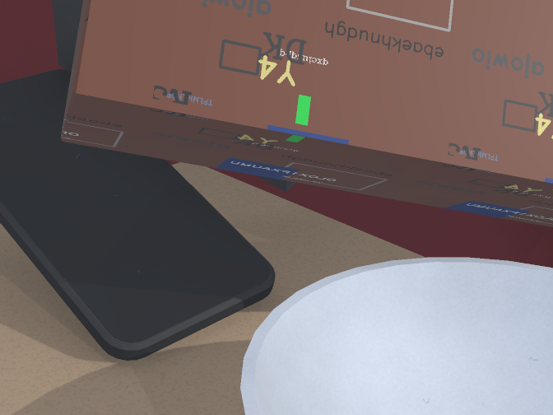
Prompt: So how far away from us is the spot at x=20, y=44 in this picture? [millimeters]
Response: 534

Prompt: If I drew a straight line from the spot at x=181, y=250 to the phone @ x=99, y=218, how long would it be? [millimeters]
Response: 32

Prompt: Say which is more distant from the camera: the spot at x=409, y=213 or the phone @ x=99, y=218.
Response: spot at x=409, y=213

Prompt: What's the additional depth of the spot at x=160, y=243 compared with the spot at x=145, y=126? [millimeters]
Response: 71

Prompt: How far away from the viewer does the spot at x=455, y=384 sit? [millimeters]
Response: 265

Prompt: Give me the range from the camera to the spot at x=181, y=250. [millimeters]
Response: 331

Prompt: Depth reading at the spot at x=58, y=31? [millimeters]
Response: 387

